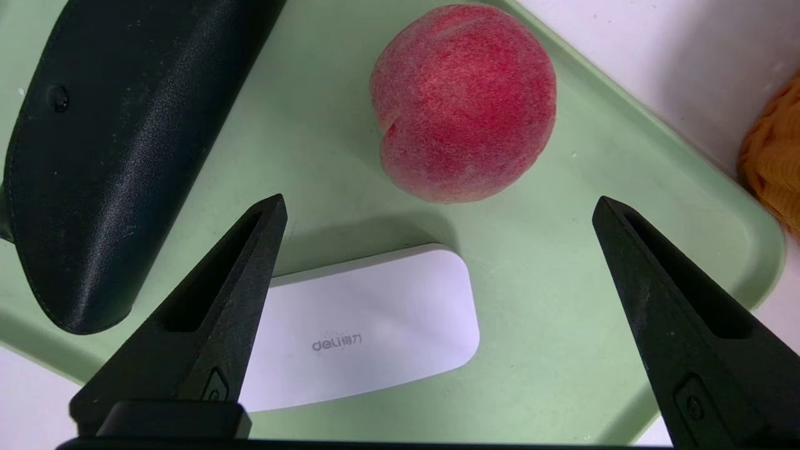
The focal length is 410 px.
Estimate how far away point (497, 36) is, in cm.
12.7
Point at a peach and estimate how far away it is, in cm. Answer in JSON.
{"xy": [464, 103], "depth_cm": 12.6}
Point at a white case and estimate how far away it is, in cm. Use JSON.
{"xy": [375, 331], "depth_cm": 18.2}
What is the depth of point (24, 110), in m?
0.158
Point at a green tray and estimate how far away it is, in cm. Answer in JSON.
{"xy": [562, 350], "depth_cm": 22.2}
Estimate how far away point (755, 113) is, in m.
0.201
